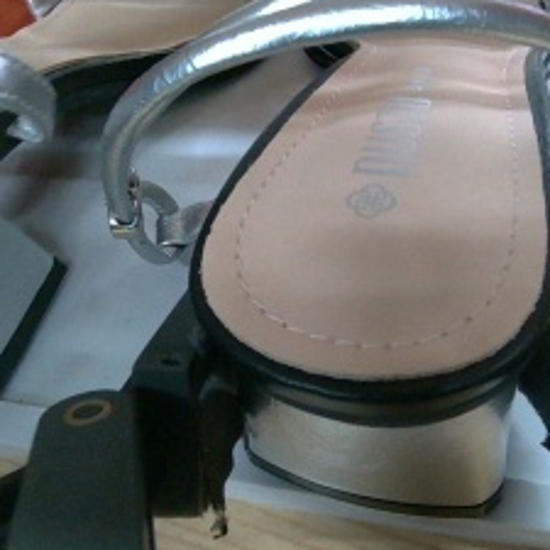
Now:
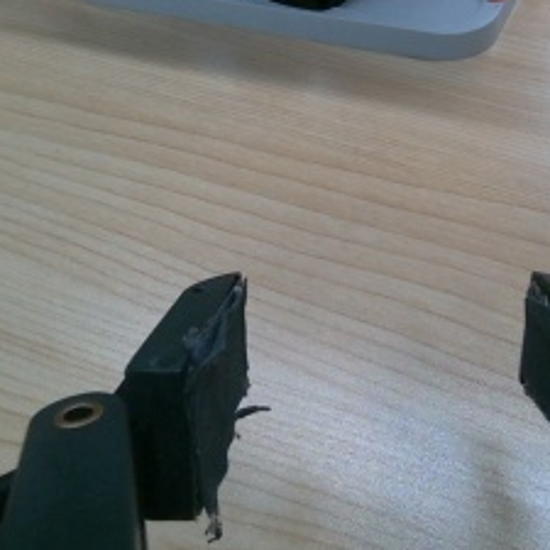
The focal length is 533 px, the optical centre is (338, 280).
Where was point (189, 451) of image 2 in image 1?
on the gripper
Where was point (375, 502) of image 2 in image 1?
out of view
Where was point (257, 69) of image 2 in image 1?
out of view
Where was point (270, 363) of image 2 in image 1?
out of view
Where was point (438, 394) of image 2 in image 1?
out of view
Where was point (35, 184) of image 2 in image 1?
out of view
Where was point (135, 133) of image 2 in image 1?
out of view
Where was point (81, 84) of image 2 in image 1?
out of view
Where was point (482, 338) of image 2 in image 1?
out of view
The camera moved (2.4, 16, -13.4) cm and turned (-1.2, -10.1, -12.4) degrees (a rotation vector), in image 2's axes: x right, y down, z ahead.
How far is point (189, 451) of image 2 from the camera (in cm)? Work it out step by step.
In image 1: it moves with the camera, so can't triangulate
Depth by eye ≈ 6.8 cm
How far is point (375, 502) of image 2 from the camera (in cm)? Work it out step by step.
In image 1: out of view, so can't triangulate
Depth by eye ≈ 12.8 cm
